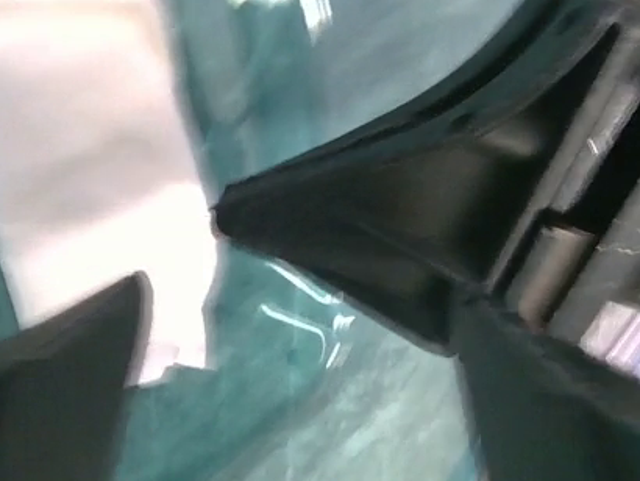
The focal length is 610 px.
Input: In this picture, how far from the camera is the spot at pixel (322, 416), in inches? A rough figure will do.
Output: That's 13 in.
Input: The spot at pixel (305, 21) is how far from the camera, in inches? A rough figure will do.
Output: Approximately 10 in.
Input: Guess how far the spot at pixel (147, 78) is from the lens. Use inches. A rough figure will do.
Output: I'd say 8 in.
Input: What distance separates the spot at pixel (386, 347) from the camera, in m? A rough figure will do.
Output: Maybe 0.35 m.
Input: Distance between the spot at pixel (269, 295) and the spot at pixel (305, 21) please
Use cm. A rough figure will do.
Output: Approximately 12 cm.
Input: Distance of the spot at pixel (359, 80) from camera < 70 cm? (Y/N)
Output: Y
